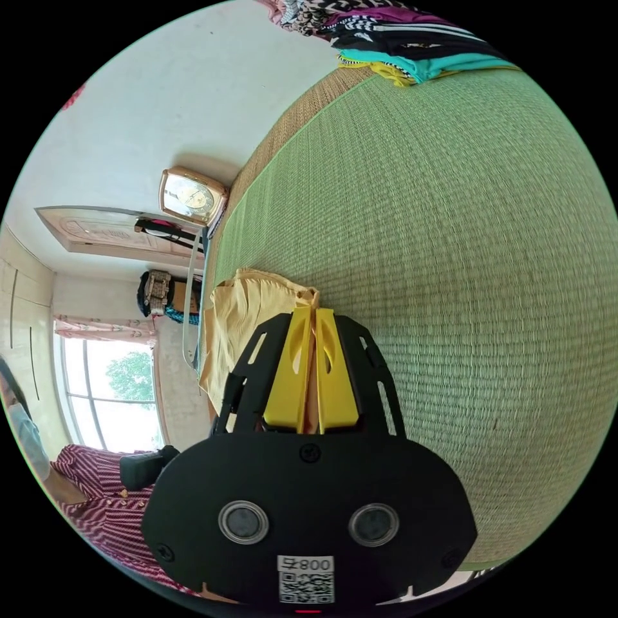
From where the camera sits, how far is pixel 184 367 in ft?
9.162

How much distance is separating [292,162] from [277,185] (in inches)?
2.74

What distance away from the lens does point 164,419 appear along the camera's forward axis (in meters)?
2.382

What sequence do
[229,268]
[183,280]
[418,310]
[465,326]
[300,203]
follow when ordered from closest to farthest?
[465,326]
[418,310]
[300,203]
[229,268]
[183,280]

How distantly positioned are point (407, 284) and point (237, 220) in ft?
2.209

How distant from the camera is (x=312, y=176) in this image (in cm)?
27.3

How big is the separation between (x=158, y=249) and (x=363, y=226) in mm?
2432

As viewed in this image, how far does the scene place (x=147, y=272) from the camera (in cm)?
182.5

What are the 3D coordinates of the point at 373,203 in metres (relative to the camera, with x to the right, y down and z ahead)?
(0.081, -0.135, 0.183)

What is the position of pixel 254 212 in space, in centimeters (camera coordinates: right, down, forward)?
(-15.2, -30.3, 46.7)

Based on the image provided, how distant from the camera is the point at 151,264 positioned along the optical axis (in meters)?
1.768

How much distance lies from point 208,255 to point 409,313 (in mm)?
1259

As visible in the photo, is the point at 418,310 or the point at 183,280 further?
the point at 183,280

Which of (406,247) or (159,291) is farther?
(159,291)

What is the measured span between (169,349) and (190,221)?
2.639 metres

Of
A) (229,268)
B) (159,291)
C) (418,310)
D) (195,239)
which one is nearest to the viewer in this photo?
(418,310)

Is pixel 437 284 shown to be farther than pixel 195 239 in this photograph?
No

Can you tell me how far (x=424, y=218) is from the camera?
0.452ft

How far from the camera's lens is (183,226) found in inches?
43.95

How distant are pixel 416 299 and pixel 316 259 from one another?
15.2 centimetres

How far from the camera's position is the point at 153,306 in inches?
74.86

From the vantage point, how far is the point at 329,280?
23.1 cm

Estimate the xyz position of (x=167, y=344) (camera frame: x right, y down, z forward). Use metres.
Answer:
(-2.482, 0.512, 2.612)
